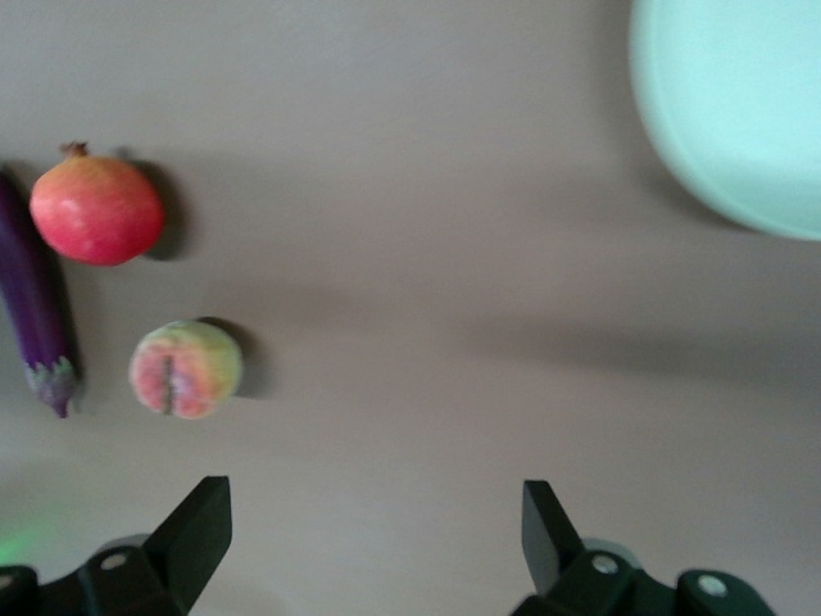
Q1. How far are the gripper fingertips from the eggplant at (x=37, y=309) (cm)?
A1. ~41.6 centimeters.

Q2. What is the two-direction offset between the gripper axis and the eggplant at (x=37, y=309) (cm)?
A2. Left by 31.4 centimeters, up by 2.9 centimeters.

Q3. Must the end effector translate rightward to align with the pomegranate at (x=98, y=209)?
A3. No.

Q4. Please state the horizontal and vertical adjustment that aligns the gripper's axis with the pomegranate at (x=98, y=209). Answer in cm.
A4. Left by 20.0 centimeters, up by 10.7 centimeters.

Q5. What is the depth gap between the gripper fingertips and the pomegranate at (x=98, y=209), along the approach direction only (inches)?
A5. ~7.2 inches.

